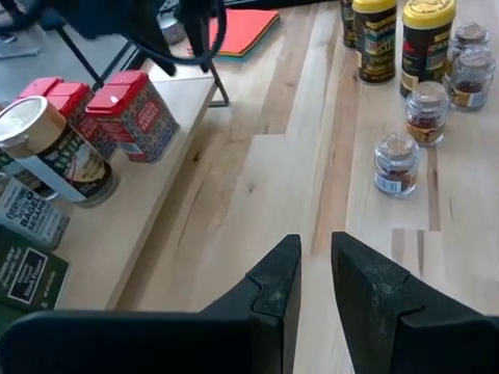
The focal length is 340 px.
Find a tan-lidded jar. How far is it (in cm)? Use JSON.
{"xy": [30, 131], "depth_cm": 28.7}
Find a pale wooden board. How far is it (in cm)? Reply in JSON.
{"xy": [99, 248], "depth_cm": 33.1}
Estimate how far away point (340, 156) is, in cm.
38.6
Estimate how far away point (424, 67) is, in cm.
36.4
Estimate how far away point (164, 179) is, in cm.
36.8
